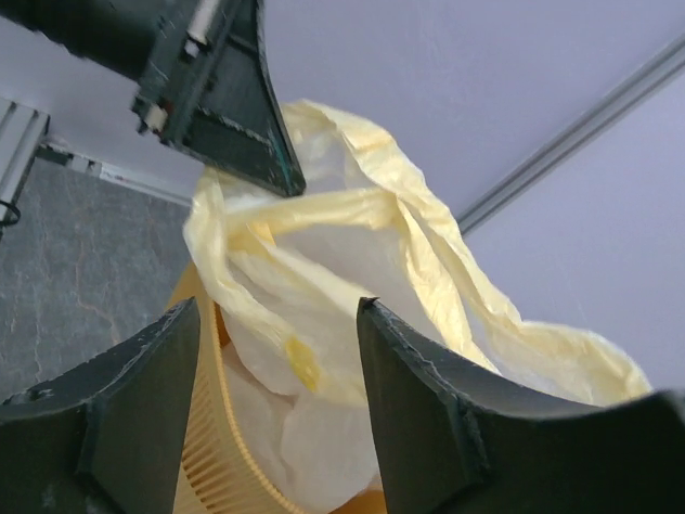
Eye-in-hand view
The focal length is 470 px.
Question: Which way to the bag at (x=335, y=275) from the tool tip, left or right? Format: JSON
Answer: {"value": "right"}

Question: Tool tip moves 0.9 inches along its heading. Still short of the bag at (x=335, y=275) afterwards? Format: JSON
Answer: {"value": true}

